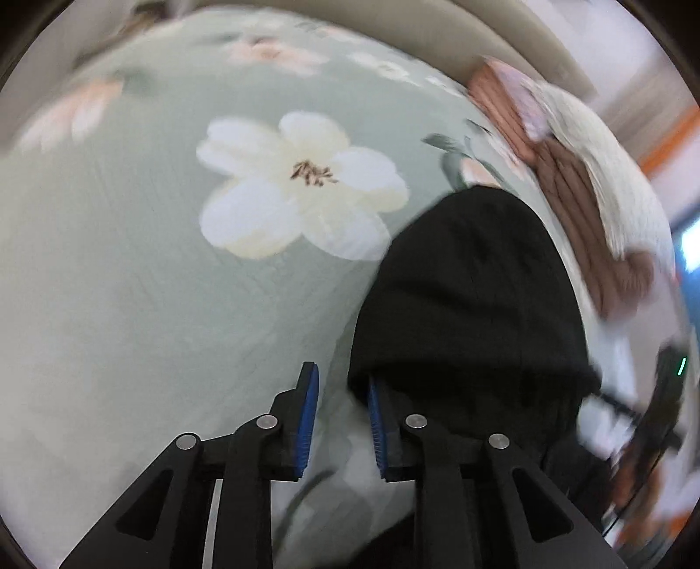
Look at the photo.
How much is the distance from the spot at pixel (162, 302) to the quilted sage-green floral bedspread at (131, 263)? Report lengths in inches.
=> Taking depth into account, the spot at pixel (162, 302) and the quilted sage-green floral bedspread at (131, 263) are 1.4 inches apart.
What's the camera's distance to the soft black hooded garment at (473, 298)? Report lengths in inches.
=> The z-distance from the camera to the soft black hooded garment at (473, 298) is 5.5 inches.
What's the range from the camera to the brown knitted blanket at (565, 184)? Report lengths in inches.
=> Measured from the camera, the brown knitted blanket at (565, 184) is 19.9 inches away.
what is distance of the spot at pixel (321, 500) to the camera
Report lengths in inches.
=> The z-distance from the camera to the spot at pixel (321, 500) is 4.4 inches.
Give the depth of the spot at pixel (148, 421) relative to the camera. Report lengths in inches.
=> Looking through the camera, the spot at pixel (148, 421) is about 3.8 inches away.
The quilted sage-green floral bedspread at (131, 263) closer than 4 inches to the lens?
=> No.
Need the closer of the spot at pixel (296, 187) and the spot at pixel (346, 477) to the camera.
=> In the depth comparison of the spot at pixel (296, 187) and the spot at pixel (346, 477), the closer one is the spot at pixel (346, 477).
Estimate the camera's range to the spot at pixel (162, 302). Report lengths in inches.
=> The scene depth at the spot at pixel (162, 302) is 4.8 inches.
